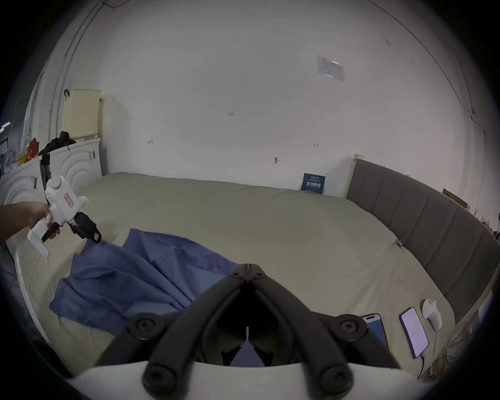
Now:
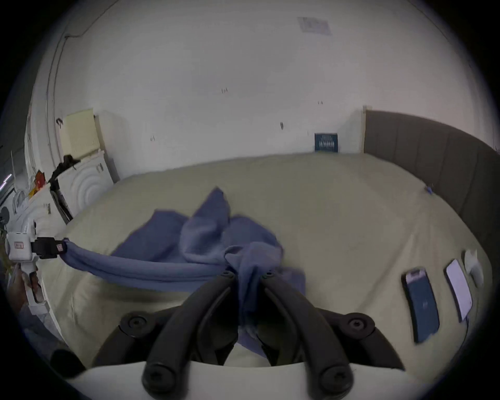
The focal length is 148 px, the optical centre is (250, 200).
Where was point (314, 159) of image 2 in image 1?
[299, 198]
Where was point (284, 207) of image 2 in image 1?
[267, 247]
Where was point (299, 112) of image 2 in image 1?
[294, 151]
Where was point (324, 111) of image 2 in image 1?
[317, 154]
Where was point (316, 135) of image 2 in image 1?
[306, 175]
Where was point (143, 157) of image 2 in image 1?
[136, 157]
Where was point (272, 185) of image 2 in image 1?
[258, 222]
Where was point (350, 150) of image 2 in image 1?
[333, 194]
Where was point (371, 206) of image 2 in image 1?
[342, 255]
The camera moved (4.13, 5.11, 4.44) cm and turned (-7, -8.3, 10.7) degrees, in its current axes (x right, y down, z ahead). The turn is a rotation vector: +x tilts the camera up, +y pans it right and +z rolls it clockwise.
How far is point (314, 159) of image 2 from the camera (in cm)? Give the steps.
Same point in image 1: (299, 198)
Lens distortion: too large to triangulate
Depth: about 71.7 cm
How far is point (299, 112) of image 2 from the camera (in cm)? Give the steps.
Same point in image 1: (294, 151)
Lens distortion: too large to triangulate
Depth: about 80.9 cm
